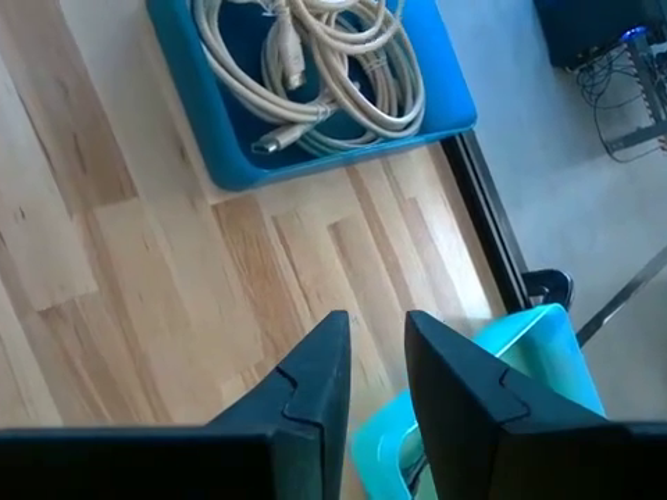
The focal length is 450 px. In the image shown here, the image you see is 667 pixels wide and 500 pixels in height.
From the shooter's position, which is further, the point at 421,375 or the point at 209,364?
the point at 209,364

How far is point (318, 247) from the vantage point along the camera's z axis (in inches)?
14.85

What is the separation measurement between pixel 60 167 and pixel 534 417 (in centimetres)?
30.6

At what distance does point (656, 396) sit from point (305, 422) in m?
2.99

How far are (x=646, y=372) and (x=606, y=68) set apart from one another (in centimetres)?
179.3

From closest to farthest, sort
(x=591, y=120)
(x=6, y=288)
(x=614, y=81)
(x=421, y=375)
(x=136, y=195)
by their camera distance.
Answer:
(x=421, y=375)
(x=6, y=288)
(x=136, y=195)
(x=591, y=120)
(x=614, y=81)

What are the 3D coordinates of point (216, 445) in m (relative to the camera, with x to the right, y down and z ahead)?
(-0.009, 0.015, 0.034)

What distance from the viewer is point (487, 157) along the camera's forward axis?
1.97 metres

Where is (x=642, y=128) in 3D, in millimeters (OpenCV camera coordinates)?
(1881, -740, 2688)

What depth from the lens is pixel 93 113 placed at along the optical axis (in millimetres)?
299

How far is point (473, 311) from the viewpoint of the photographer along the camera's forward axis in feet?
1.54

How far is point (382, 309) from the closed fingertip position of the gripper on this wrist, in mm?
298

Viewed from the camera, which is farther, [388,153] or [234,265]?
[388,153]

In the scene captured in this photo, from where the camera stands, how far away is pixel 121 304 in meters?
0.28

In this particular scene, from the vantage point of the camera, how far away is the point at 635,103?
9.744 feet

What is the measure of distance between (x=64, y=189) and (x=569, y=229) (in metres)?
2.36

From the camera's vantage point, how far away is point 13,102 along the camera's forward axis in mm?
274

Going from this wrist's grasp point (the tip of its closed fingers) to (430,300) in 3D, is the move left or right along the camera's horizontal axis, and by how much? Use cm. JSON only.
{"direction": "right", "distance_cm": 8.2}

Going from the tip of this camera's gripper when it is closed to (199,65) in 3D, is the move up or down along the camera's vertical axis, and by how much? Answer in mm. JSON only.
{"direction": "up", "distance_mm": 134}

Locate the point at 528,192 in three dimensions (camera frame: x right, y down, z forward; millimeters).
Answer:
(915, -270, 2092)

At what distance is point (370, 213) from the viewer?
41.7 centimetres

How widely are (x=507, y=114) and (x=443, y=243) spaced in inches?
75.58

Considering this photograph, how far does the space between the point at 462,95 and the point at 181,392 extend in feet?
1.16

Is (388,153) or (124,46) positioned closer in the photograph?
(124,46)

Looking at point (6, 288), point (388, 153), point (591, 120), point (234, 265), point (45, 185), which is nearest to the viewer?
point (6, 288)

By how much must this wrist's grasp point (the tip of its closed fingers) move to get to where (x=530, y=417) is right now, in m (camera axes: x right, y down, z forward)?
(0.014, 0.004, -0.050)

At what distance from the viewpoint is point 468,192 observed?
49.1 centimetres
